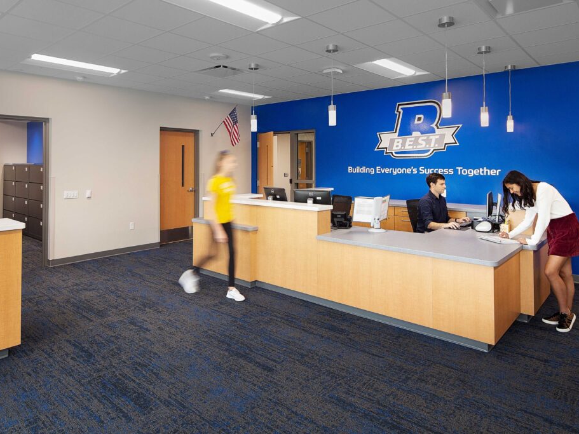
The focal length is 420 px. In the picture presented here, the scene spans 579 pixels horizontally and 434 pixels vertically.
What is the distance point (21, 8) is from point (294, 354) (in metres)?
3.73

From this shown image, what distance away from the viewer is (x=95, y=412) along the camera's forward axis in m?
2.57

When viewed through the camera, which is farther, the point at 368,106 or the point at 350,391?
the point at 368,106

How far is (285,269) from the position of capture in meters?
4.84

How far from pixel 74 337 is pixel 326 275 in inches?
95.2

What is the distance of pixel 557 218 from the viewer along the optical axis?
3.74m

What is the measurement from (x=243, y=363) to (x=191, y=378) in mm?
407

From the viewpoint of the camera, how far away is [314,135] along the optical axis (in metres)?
8.28

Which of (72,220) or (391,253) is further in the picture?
(72,220)

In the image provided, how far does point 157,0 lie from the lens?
343 centimetres

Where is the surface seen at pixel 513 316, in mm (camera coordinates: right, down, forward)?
(2019, 895, 3703)

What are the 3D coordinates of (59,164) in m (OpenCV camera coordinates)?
(-3.49, -0.79, 6.44)

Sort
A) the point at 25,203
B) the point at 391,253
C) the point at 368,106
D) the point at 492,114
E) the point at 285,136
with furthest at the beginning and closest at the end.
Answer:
the point at 285,136
the point at 25,203
the point at 368,106
the point at 492,114
the point at 391,253

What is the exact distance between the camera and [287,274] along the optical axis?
190 inches

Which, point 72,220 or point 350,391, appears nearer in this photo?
point 350,391

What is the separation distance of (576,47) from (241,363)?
4898 mm

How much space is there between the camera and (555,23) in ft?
12.8

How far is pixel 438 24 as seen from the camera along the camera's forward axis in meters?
3.89

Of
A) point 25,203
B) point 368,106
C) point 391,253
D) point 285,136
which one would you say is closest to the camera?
point 391,253

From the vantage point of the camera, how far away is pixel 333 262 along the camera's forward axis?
4309 millimetres

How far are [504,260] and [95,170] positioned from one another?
6164 mm

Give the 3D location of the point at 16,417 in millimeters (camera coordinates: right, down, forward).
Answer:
(-1619, 1188, 2520)

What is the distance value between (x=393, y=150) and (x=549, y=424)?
5.19 metres
